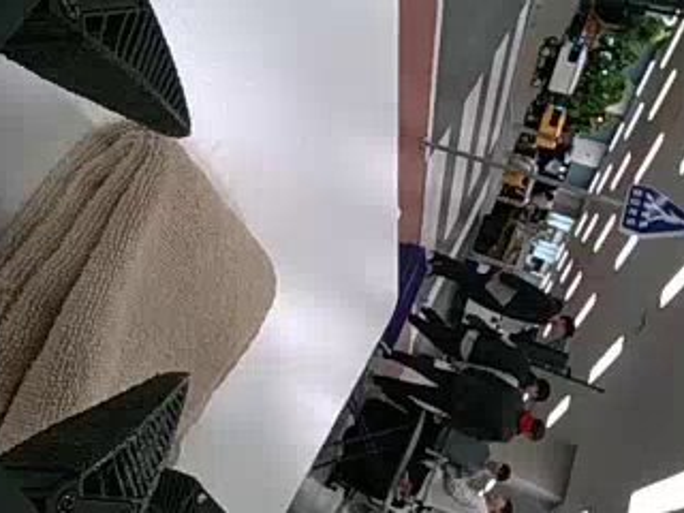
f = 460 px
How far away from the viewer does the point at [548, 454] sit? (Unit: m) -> 5.75 m
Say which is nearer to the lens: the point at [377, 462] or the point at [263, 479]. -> the point at [263, 479]
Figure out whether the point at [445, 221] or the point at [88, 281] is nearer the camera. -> the point at [88, 281]
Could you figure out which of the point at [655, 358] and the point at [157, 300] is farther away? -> the point at [655, 358]
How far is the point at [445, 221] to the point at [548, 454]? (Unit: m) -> 3.33 m
